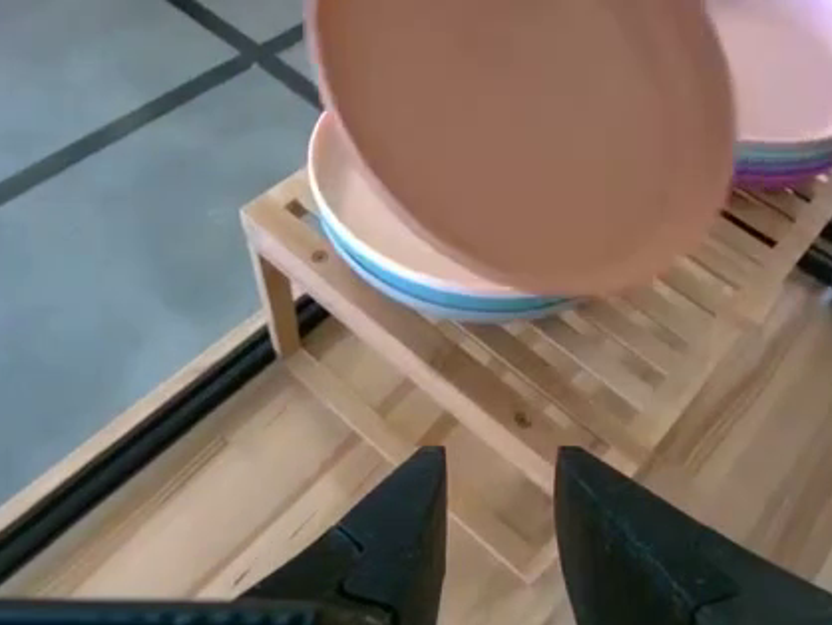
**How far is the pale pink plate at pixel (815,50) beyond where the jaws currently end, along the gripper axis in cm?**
The pale pink plate at pixel (815,50): 36.3 centimetres.

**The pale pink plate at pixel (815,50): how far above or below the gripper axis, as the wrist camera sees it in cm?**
Target offset 10.5 centimetres up.

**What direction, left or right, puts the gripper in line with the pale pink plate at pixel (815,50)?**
Right, no doubt.

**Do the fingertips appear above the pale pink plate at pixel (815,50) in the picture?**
No.

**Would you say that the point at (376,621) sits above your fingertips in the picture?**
No.

